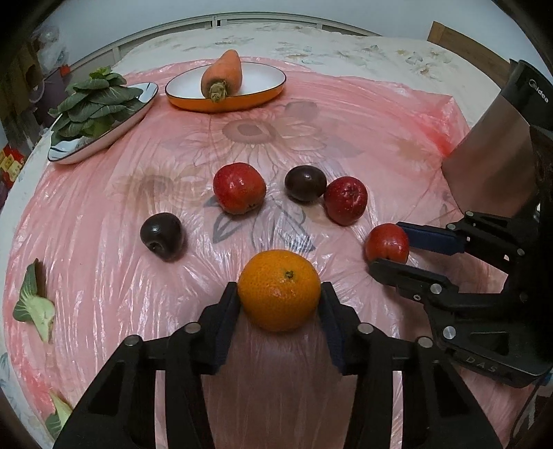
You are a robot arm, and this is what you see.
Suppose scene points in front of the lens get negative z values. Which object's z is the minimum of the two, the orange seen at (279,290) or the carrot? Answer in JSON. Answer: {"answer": "the carrot"}
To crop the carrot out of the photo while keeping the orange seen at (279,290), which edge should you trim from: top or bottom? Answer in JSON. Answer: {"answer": "top"}
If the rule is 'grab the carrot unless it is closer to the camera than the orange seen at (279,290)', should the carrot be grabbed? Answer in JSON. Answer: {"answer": "yes"}
